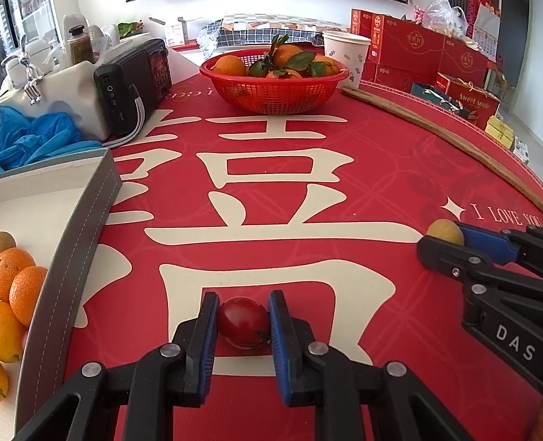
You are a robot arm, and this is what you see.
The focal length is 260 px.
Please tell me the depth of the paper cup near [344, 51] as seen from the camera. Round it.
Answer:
12 in.
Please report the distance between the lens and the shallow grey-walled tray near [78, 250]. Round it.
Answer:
5 in.
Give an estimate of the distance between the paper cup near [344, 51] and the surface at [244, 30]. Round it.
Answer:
47 in.
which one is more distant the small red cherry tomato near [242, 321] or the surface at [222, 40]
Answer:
The surface at [222, 40].
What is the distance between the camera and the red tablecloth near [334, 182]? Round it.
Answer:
8 in.
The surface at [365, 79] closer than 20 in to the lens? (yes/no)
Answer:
No.
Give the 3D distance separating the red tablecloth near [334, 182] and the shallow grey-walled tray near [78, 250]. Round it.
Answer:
7 in.
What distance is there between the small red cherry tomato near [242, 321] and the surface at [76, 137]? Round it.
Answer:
10 in.
